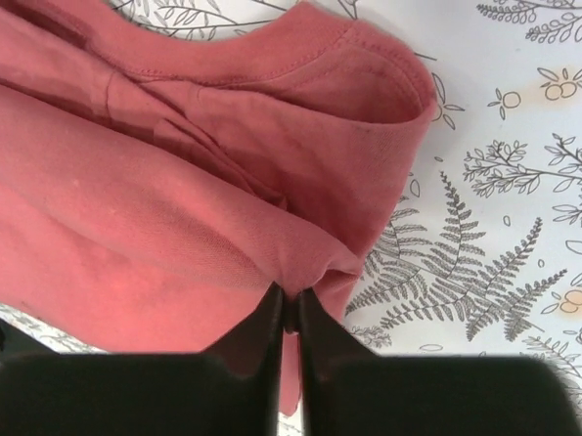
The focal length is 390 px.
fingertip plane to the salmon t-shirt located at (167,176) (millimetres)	37
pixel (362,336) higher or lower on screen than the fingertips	lower
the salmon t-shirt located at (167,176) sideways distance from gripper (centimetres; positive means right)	-5.0
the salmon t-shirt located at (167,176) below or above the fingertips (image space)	above
